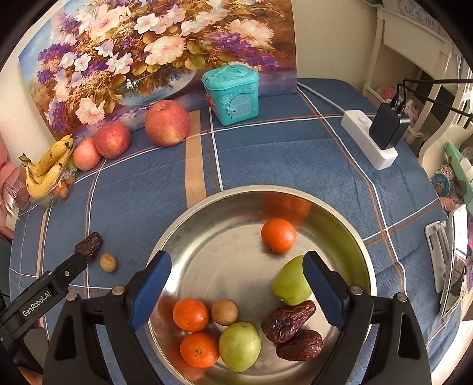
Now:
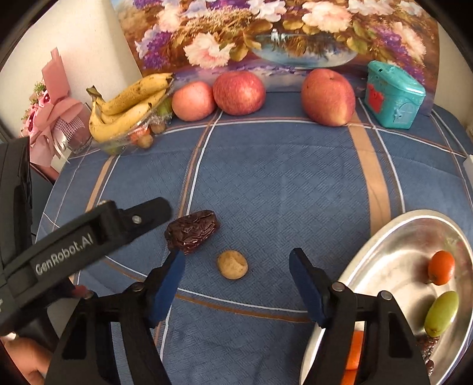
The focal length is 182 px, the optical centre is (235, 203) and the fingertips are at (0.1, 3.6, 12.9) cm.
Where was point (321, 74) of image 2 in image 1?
[152, 109]
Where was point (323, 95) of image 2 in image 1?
[153, 126]
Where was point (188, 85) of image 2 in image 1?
[82, 142]
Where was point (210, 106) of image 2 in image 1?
[96, 156]
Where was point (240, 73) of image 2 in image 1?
[109, 125]
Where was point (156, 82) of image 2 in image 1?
[59, 148]
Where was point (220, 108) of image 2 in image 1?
[103, 155]
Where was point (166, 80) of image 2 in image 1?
[65, 144]
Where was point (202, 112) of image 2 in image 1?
[93, 162]
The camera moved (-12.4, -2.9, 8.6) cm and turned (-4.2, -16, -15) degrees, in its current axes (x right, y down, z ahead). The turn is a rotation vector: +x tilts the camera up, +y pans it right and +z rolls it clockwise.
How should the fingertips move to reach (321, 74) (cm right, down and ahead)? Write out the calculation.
Match in image 1: (152, 109)
Lens distortion: too large to triangulate
Depth ≈ 16.3 cm
Right of the camera ≈ 10.5 cm
Down from the camera ≈ -15.8 cm
Offset = (right, down, depth) − fingertips = (10.5, -15.8, 16.3) − (0.1, 3.6, 12.9) = (10.4, -19.4, 3.4) cm
Between the fingers? no
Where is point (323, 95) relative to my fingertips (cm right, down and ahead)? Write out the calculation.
Match in image 1: (153, 126)
Lens distortion: too large to triangulate
Depth ≈ 16.7 cm
Right of the camera ≈ 10.2 cm
Down from the camera ≈ -12.6 cm
Offset = (right, down, depth) − fingertips = (10.2, -12.6, 16.7) − (0.1, 3.6, 12.9) = (10.1, -16.2, 3.8) cm
Between the fingers? no
